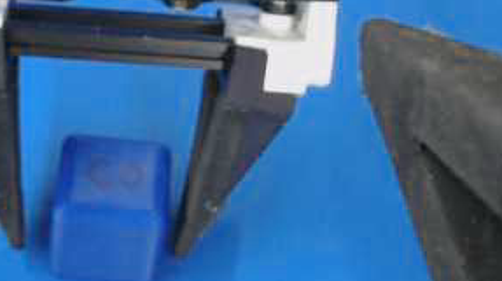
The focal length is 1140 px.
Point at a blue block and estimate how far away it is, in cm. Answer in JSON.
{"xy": [111, 185], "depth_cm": 38.9}
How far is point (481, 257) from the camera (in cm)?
12.8
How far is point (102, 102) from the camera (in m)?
0.487
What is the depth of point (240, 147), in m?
0.358
